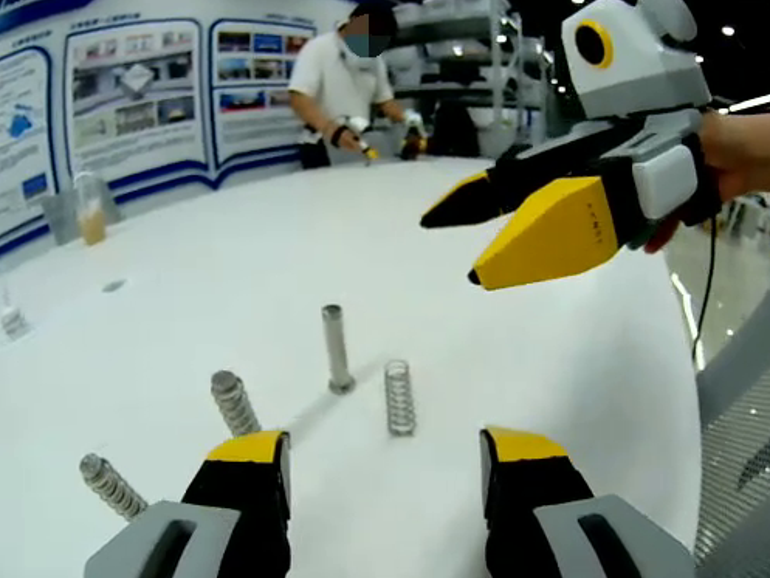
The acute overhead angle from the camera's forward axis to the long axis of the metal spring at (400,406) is 2 deg.
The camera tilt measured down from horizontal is 28 deg.
